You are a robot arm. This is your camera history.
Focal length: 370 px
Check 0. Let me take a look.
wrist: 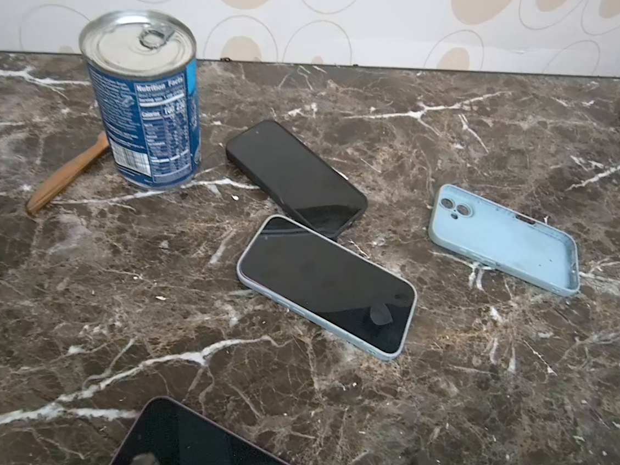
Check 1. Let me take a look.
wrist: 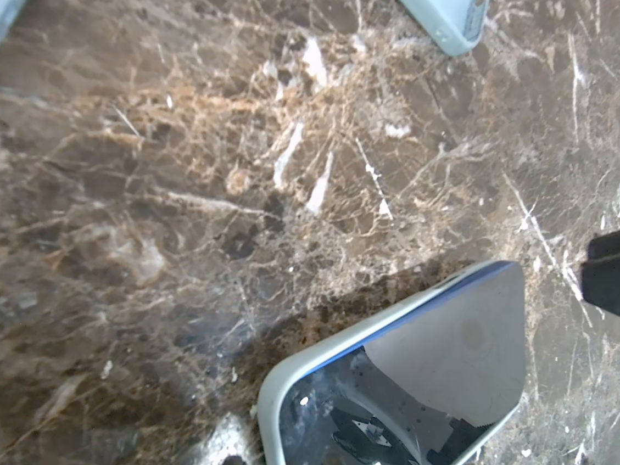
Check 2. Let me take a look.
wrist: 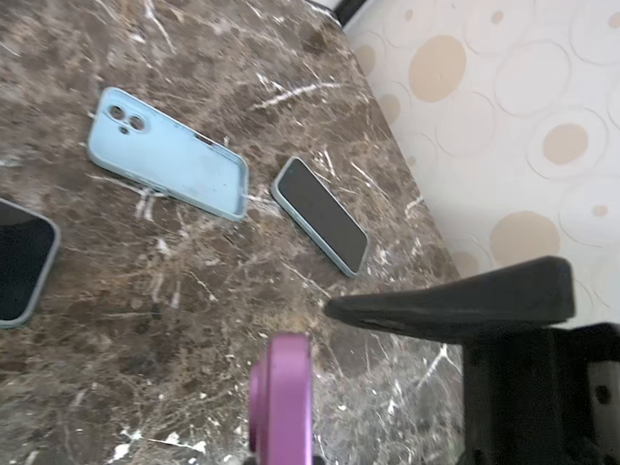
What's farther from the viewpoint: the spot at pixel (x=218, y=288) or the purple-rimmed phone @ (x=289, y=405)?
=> The spot at pixel (x=218, y=288).
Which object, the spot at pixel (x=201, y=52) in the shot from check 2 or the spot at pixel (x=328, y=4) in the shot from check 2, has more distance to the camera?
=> The spot at pixel (x=328, y=4) in the shot from check 2.
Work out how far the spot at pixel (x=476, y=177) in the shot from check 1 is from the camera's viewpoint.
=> 199 mm.
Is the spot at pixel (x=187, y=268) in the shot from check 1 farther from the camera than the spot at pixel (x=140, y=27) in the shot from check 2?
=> No.
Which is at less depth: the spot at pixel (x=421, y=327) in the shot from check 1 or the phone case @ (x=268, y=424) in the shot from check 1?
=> The phone case @ (x=268, y=424) in the shot from check 1.
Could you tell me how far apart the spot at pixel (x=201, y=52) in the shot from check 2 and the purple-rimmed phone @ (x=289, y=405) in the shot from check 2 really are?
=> 460 mm.
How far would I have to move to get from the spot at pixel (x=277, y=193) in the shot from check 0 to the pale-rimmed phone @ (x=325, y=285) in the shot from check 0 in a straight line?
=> 105 mm.
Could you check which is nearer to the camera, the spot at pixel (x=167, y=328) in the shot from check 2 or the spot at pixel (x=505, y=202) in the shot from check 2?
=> The spot at pixel (x=167, y=328) in the shot from check 2.
